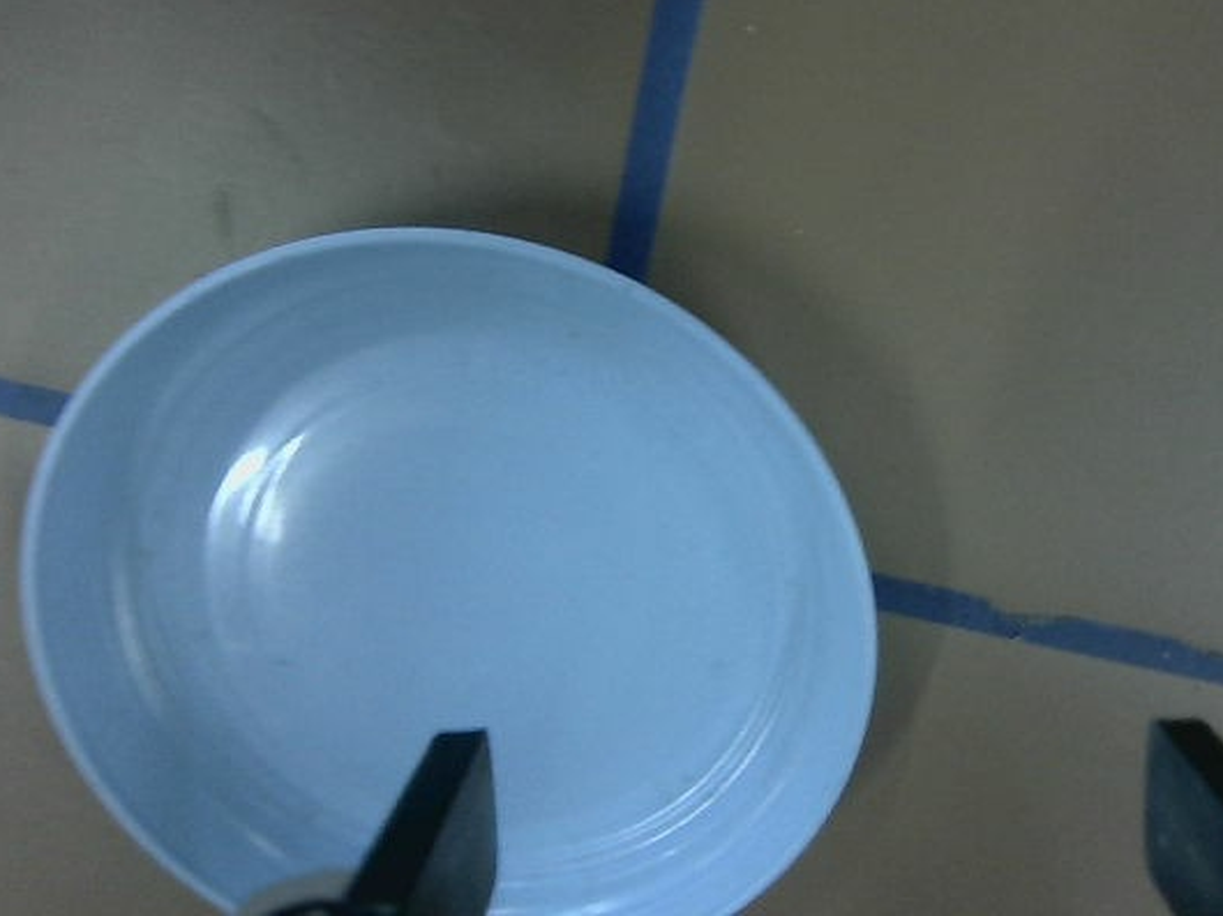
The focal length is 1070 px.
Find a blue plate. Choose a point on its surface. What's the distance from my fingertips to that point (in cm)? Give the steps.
Where the fingertips would meet: pixel (812, 748), depth ≈ 16.0 cm
Blue plate: pixel (393, 487), depth ≈ 26.1 cm
Forward = object depth − fingertip depth = 26.1 − 16.0 = 10.1 cm
Right of the fingertips ≈ -9.4 cm
Down from the fingertips ≈ -2.7 cm
Total distance = √(forward² + right² + down²) = √(10.1² + (-9.4)² + (-2.7)²) = 14.1 cm
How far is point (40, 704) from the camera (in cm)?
29.0
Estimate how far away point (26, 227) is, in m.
0.25
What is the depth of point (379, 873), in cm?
11.1
